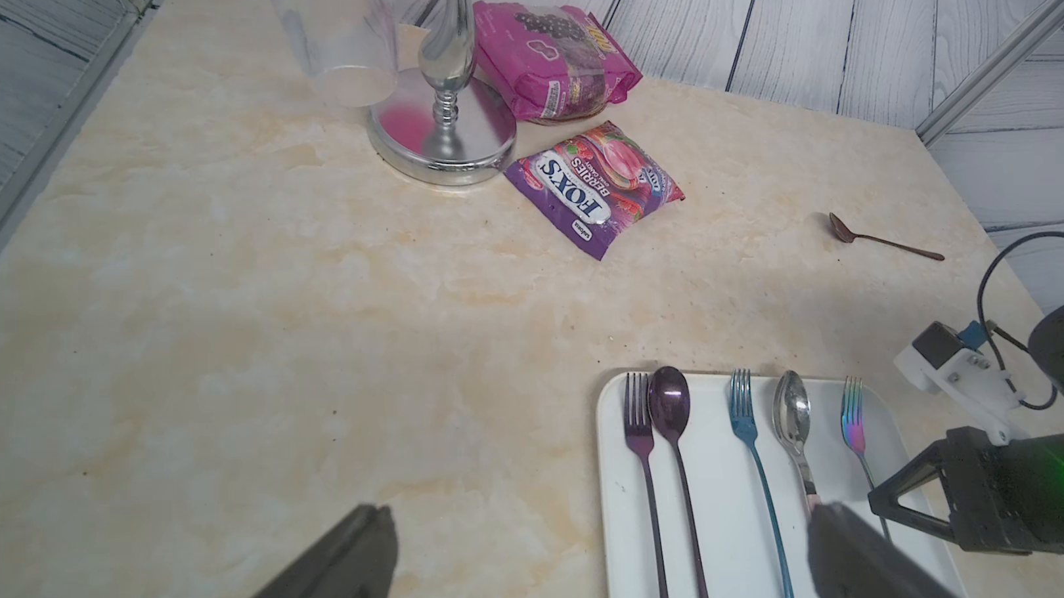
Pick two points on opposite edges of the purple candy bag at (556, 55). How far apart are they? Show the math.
Physical size ≈ 12.9 cm
Edge pixels: (554, 121), (558, 8)
Size in pixels = √((558 - 554)² + (121 - 8)²) = 113 px
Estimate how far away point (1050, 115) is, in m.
0.714
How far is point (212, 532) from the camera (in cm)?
24.6
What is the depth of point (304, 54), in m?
0.287
